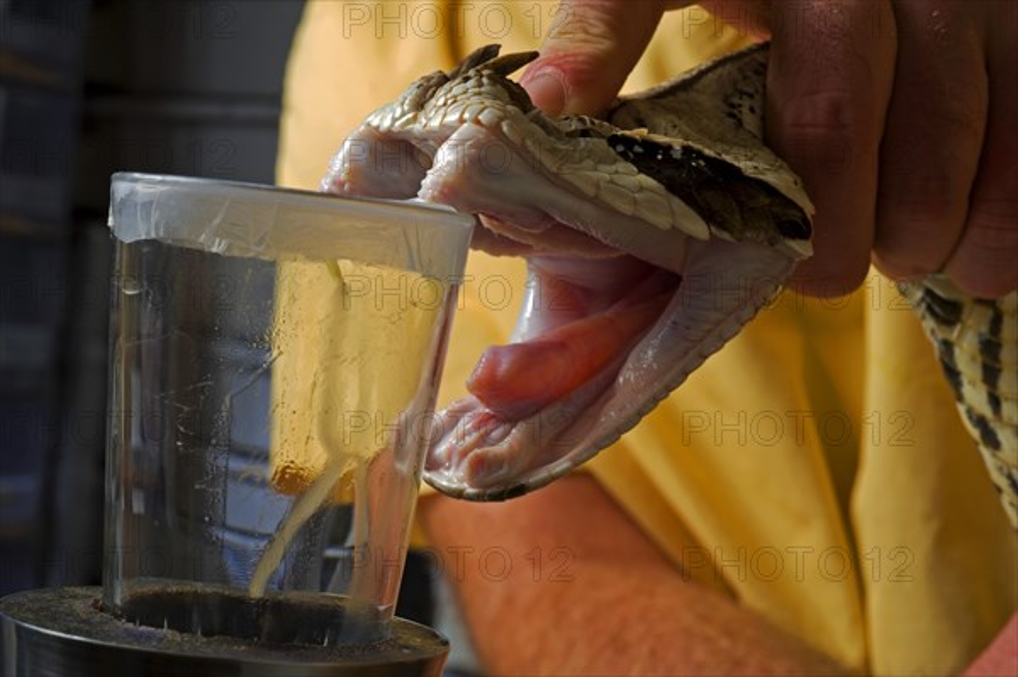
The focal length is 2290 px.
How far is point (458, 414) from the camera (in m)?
0.550
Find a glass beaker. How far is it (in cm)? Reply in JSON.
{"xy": [270, 404], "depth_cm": 40.7}
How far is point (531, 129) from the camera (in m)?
0.521
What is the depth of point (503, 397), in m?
0.542
